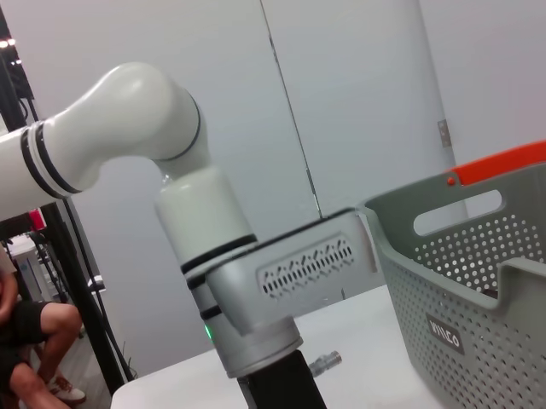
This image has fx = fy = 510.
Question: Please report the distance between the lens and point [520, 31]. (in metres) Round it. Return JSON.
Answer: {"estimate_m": 0.64}

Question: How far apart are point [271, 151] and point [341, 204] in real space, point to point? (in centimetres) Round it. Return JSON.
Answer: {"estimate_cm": 15}

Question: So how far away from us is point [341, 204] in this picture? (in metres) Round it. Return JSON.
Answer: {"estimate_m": 0.89}

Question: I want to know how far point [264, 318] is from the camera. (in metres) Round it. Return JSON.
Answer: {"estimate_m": 0.33}

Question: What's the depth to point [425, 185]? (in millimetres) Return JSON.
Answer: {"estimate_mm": 591}

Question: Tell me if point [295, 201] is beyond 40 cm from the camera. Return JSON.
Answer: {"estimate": true}

